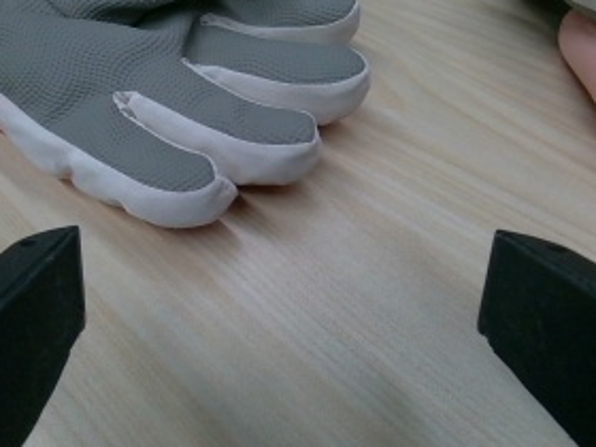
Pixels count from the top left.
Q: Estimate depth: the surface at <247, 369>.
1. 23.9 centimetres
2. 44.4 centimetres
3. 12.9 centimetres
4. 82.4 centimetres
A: 3
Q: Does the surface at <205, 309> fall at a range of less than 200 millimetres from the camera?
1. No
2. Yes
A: 2
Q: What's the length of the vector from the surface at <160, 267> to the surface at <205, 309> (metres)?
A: 0.021 metres
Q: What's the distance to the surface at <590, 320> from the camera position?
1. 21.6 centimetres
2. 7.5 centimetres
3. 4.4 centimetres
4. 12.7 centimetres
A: 2
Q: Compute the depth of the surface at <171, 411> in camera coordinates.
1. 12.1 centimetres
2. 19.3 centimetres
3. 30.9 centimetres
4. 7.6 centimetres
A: 1
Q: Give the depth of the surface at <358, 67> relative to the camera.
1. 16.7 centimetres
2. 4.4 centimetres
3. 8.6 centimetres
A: 1
